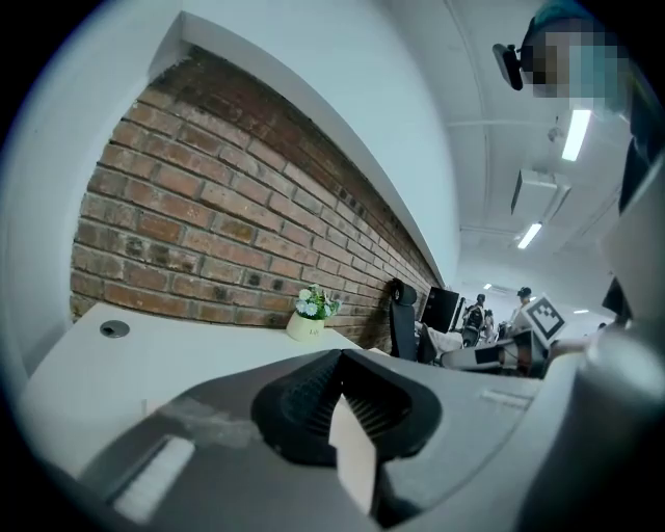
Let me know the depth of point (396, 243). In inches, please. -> 39 inches
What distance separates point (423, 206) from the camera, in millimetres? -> 878 millimetres
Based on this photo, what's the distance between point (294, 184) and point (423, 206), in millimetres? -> 814 millimetres
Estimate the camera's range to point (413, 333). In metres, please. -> 1.03 metres
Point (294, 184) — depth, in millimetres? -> 451 millimetres
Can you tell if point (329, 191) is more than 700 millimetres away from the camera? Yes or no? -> no
